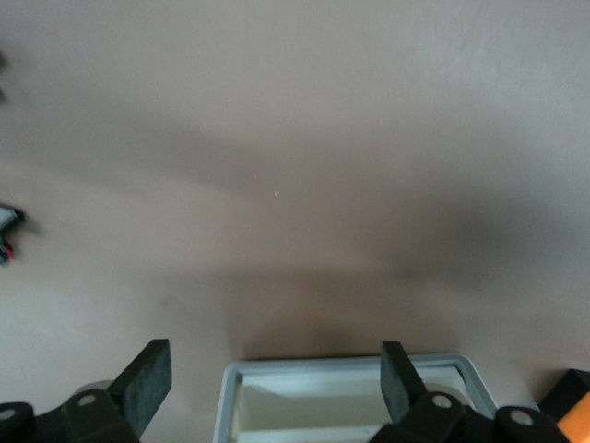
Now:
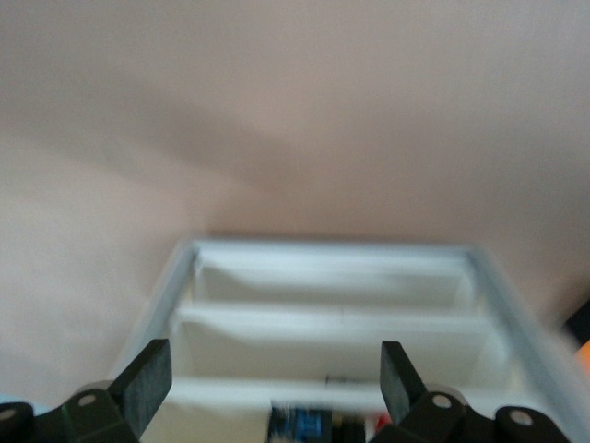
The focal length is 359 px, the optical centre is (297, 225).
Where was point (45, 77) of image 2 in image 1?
[121, 256]
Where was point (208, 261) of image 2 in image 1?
[248, 384]
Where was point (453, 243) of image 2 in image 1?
[443, 354]
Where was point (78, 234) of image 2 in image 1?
hidden
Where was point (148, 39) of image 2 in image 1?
[206, 231]
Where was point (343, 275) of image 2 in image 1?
[358, 387]
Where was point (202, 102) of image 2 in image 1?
[245, 269]
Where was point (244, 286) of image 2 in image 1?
[277, 400]
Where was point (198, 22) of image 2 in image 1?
[246, 221]
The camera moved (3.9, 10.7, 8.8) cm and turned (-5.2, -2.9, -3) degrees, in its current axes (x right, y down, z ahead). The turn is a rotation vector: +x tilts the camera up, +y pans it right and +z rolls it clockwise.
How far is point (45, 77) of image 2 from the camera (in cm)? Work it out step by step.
Same point in image 1: (121, 256)
Lens distortion: small
Without the rotation = (121, 256) rotated by (5.2, 2.9, 3) degrees = (143, 214)
Disparity in y = 214 - 77 = 137 px
Pixels from centre = 214 - 225 = -11 px
Depth = (focal length * move down - pixels from centre * move ahead) / disparity = (359 * 10.7 - (-11) * 8.8) / 137 = (3841.3 - (-96.8)) / 137 = 3938.1 / 137 = 28.7 cm
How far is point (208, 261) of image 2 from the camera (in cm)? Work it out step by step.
Same point in image 1: (248, 384)
Lens distortion: small
Without the rotation = (248, 384) rotated by (5.2, 2.9, 3) degrees = (261, 343)
Disparity in y = 343 - 261 = 82 px
Pixels from centre = 343 - 225 = 118 px
Depth = (focal length * move down - pixels from centre * move ahead) / disparity = (359 * 10.7 - 118 * 8.8) / 82 = (3841.3 - 1038.4) / 82 = 2802.9 / 82 = 34.2 cm
